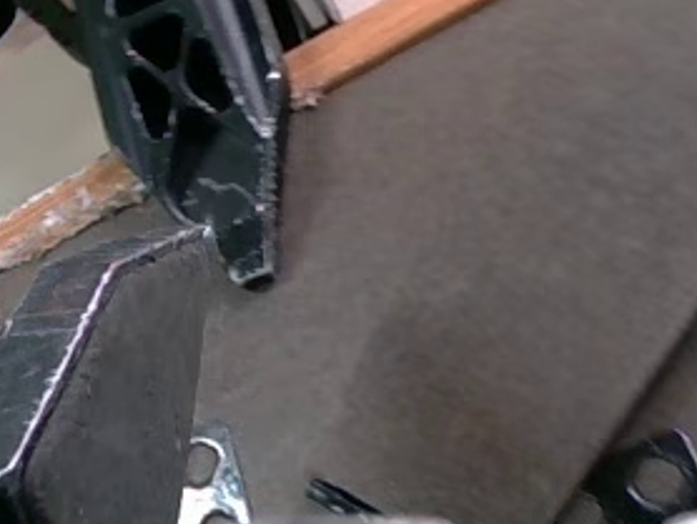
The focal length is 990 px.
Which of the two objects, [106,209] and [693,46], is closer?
[693,46]

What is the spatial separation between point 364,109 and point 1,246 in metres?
0.076

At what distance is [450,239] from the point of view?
0.127 m

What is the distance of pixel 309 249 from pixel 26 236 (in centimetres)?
6.6

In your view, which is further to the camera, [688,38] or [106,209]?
[106,209]

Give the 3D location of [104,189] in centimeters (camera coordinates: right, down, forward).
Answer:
(-4.2, -1.3, 17.5)

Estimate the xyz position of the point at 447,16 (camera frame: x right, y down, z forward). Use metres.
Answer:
(0.015, -0.037, 0.147)

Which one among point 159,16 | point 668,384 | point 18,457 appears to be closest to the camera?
point 18,457

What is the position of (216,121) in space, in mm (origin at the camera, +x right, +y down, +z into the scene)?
(-18, -19, 137)

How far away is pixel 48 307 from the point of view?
0.251ft

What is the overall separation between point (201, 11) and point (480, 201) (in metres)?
0.046

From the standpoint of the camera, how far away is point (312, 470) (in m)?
0.120

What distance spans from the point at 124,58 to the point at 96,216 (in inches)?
1.76

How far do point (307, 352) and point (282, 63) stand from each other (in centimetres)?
4.1

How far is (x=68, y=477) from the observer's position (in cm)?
6.6

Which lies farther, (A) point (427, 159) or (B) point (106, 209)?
(B) point (106, 209)

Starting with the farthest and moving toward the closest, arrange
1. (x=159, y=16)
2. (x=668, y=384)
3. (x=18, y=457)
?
(x=159, y=16) > (x=668, y=384) > (x=18, y=457)

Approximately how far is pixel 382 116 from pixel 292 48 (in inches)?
1.15

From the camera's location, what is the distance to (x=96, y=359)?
0.237ft

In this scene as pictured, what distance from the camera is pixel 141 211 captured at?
17.2cm

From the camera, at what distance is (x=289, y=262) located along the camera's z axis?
139 millimetres

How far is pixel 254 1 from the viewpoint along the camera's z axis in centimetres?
13.9

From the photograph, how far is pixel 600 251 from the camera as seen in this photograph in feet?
0.375
